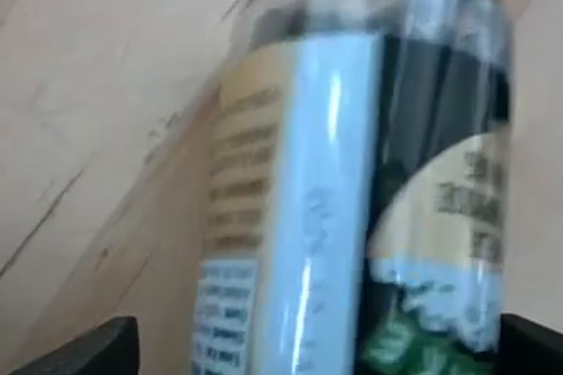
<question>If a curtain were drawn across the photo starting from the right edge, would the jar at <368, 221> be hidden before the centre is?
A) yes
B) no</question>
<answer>A</answer>
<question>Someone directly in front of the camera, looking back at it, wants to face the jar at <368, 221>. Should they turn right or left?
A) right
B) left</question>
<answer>B</answer>
